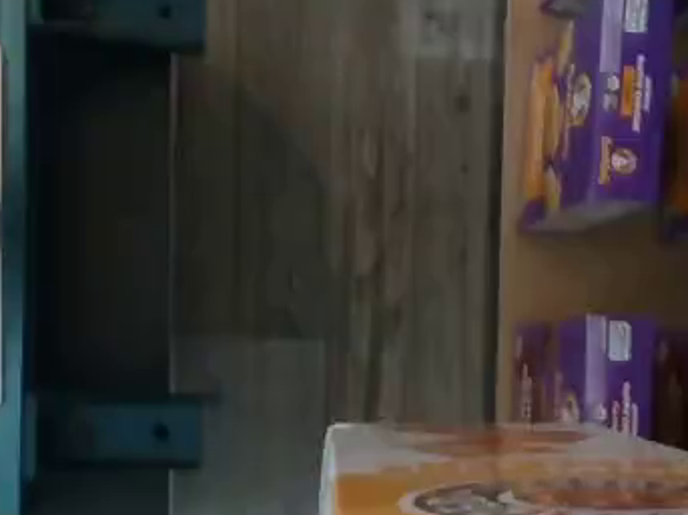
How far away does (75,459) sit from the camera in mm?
666

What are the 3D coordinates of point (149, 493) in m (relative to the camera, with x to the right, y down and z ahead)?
(-0.114, 0.138, 0.700)

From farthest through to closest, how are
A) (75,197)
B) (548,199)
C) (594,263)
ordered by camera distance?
1. (594,263)
2. (548,199)
3. (75,197)

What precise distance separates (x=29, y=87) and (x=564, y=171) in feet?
1.283

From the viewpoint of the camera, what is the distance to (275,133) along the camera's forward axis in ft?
3.488

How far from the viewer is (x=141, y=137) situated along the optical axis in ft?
2.365

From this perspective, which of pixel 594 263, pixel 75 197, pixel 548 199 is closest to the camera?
pixel 75 197

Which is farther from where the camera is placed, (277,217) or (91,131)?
(277,217)

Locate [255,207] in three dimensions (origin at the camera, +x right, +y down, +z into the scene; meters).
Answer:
(-0.077, -0.043, 1.056)

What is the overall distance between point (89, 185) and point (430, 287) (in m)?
0.421

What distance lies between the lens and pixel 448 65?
1082 millimetres

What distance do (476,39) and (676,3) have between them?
0.179 meters

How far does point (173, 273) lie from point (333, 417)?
360mm

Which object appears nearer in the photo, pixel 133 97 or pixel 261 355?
pixel 133 97

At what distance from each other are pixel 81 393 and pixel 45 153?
0.142 m

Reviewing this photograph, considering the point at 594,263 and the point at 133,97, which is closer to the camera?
the point at 133,97

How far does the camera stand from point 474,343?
1062 mm

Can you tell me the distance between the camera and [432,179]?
1.072 metres

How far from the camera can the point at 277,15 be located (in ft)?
3.521

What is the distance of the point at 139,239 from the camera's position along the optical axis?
71.5 centimetres

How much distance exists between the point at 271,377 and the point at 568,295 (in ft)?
0.864

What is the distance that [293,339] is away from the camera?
1048mm

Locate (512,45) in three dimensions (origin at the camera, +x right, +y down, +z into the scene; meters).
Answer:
(0.141, -0.176, 1.022)
